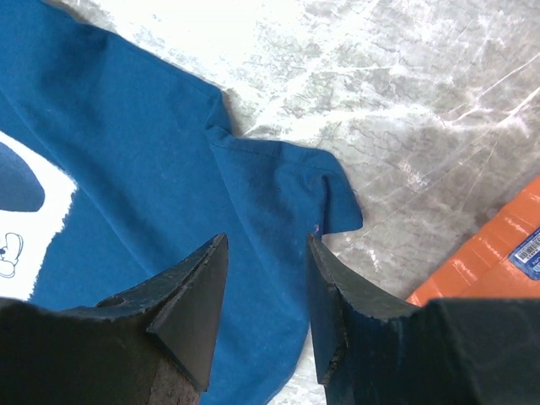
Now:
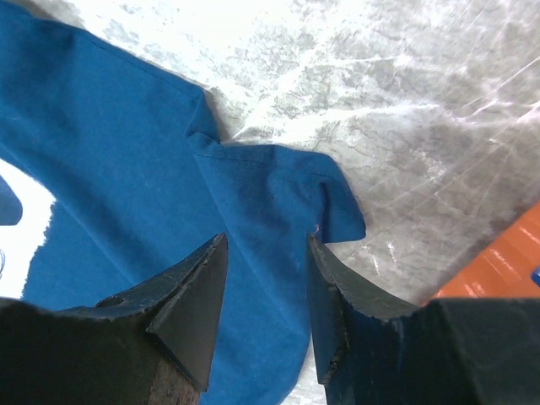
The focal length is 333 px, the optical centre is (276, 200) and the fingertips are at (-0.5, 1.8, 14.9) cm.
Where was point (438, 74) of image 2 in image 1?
[428, 82]
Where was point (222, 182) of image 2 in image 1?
[235, 171]
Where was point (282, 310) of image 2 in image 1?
[284, 296]
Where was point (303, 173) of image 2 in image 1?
[307, 167]
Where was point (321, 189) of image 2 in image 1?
[323, 182]
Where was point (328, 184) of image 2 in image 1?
[330, 177]
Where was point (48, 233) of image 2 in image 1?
[66, 220]
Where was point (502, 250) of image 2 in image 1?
[484, 239]
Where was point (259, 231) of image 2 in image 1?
[266, 219]
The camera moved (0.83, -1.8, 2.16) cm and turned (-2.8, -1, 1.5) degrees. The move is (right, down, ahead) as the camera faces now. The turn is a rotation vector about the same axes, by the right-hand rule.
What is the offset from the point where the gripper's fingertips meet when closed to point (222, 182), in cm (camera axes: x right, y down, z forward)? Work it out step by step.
Same point in image 1: (235, 171)
Lens distortion: small
Without the rotation = (235, 171) rotated by (2.8, 1, -1.5) degrees = (240, 156)
Disparity in y = 156 - 182 = -26 px
Pixels from centre = 156 - 200 = -44 px
Depth = (focal length * move down - pixels from centre * move ahead) / disparity = (333 * (-1.8) - (-44) * 2.16) / (-26) = (-599.4 - (-95.04)) / (-26) = -504.36 / (-26) = 19.4 cm
Right of the camera = (x - centre x) * depth / focal length = (222 - 276) * 19.4 / 333 = -3.1 cm
Down from the camera = (y - centre y) * depth / focal length = (182 - 200) * 19.4 / 333 = -1.0 cm
From the fingertips = (right, down, depth) - fingertips = (-3.1, -1.0, 19.4) - (-0.5, 1.8, 14.9) = (-2.6, -2.8, 4.5) cm
Between the fingers? no
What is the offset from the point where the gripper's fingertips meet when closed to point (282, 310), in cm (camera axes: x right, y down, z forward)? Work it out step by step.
Same point in image 1: (284, 296)
Lens distortion: small
Without the rotation = (284, 296) rotated by (2.8, 1, -1.5) degrees = (292, 278)
Disparity in y = 278 - 310 = -32 px
Pixels from centre = 278 - 200 = 78 px
Depth = (focal length * move down - pixels from centre * move ahead) / disparity = (333 * (-1.8) - 78 * 2.16) / (-32) = (-599.4 - 168.48) / (-32) = -767.88 / (-32) = 24.0 cm
Right of the camera = (x - centre x) * depth / focal length = (282 - 276) * 24.0 / 333 = 0.4 cm
Down from the camera = (y - centre y) * depth / focal length = (310 - 200) * 24.0 / 333 = 7.9 cm
From the fingertips = (right, down, depth) - fingertips = (0.4, 7.9, 24.0) - (-0.5, 1.8, 14.9) = (0.9, 6.1, 9.1) cm
Between the fingers? no
